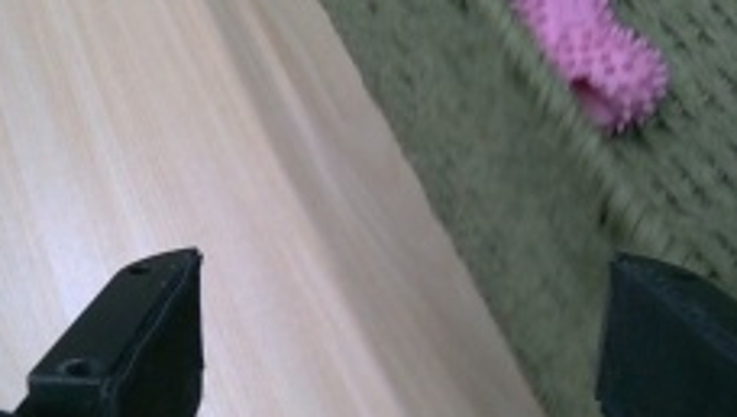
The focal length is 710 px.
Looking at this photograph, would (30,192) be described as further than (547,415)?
Yes

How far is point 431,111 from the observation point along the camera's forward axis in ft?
0.709

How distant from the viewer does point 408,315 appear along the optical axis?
9.32 inches

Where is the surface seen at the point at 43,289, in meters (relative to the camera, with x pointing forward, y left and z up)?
(0.254, 0.121, -0.030)

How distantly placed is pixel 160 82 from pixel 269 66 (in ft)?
0.150

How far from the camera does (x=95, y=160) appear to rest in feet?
0.896

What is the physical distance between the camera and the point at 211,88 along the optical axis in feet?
0.919

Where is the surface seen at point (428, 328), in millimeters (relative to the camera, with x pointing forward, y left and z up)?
(235, -20, -40)

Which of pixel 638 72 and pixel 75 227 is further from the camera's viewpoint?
pixel 75 227

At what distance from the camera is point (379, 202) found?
0.833 ft

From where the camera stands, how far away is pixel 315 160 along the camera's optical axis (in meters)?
0.263

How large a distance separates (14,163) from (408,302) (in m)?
0.168

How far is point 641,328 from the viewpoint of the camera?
0.092 metres

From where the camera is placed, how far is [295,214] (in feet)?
0.838

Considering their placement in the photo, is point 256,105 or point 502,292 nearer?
point 502,292

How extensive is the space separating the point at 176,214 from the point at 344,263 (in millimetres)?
67

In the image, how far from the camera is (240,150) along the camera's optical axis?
26.8cm

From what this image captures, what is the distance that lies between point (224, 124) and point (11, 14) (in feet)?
0.394

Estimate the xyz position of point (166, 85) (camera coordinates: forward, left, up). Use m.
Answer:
(0.283, 0.082, 0.049)

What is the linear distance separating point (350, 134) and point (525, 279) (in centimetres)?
9.7

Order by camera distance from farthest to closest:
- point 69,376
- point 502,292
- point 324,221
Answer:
point 324,221 → point 502,292 → point 69,376

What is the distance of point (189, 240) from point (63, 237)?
5.1 centimetres

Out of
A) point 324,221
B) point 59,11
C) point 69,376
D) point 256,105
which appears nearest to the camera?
point 69,376
